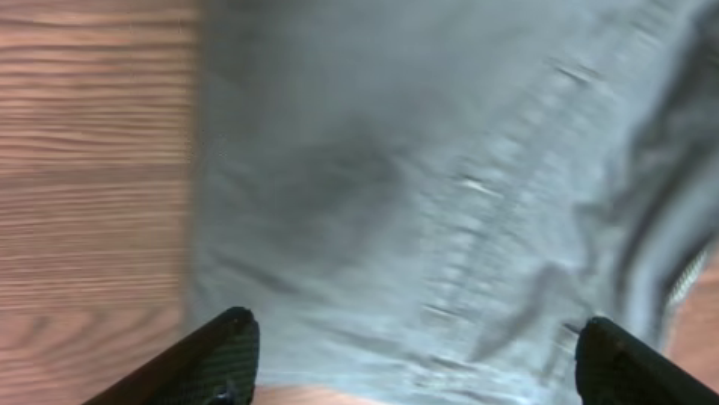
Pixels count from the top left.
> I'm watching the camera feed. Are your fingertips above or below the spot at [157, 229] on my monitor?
The fingertips appear below the spot at [157, 229] in the photo.
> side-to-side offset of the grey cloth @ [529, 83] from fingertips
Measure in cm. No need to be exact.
Estimate: 5 centimetres to the right.
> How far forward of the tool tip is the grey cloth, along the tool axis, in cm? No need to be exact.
16 centimetres.
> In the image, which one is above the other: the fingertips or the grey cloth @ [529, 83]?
The grey cloth @ [529, 83] appears above the fingertips in the image.
